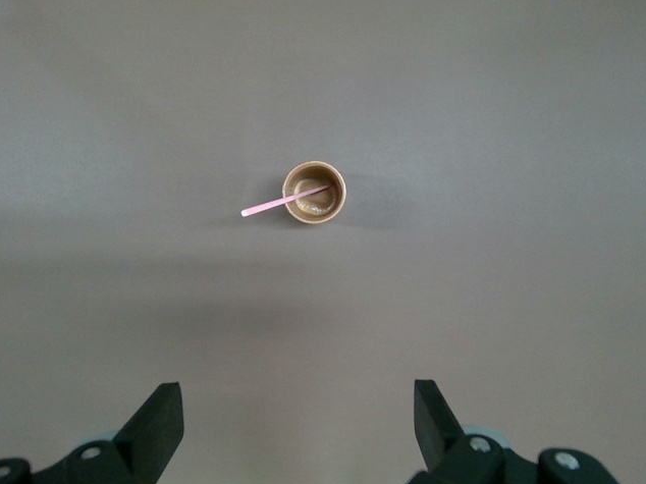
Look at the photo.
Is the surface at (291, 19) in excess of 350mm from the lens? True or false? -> True.
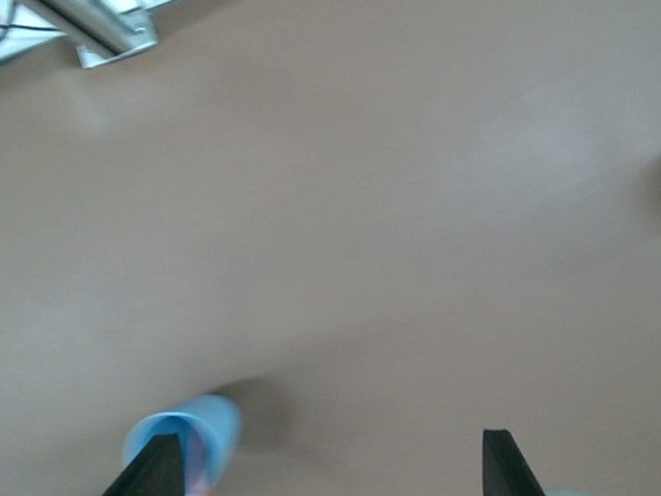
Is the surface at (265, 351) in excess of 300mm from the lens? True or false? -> True.
